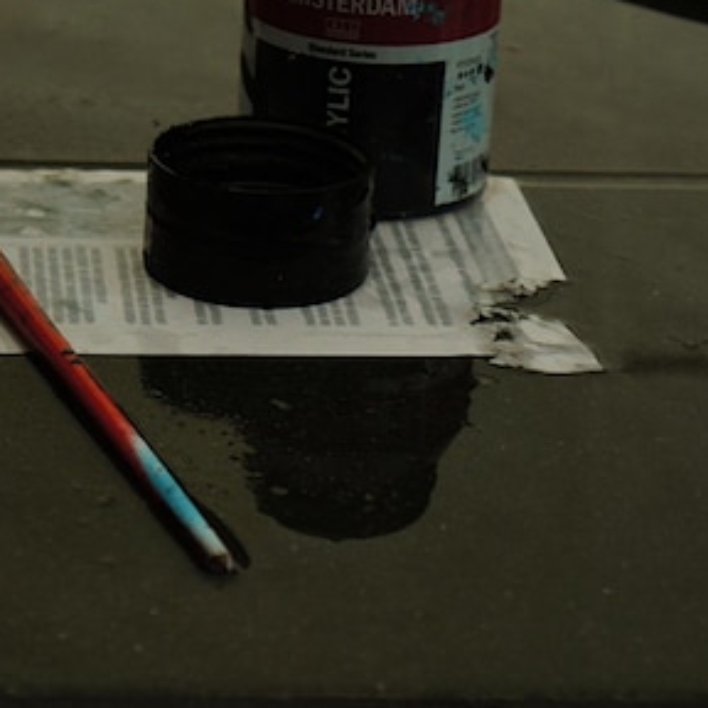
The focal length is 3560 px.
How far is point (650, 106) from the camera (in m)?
1.330
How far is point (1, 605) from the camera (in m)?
0.954
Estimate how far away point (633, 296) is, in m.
1.142
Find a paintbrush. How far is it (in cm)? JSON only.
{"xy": [55, 355], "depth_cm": 106.4}
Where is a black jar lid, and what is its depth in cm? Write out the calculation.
Position in the image: (256, 212)
Opposite edges: (148, 200), (369, 224)
Span in pixels = √((369 - 148)² + (224 - 200)²) = 222 px
Actual span ≈ 6.9 cm
Depth = focal length × actual span / span in pixels = 3560 × 6.9 / 222 = 110.6 cm
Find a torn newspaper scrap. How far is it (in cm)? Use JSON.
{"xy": [138, 315], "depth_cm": 110.8}
